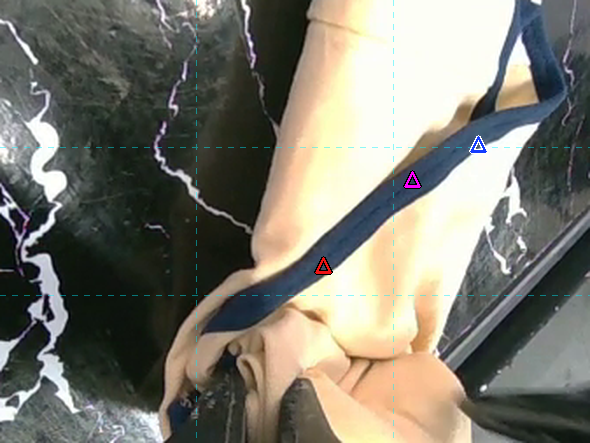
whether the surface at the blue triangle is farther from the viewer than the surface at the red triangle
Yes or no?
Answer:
Yes.
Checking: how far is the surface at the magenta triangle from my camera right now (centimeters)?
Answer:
15.1 cm.
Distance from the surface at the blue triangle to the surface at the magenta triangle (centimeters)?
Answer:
2.4 cm.
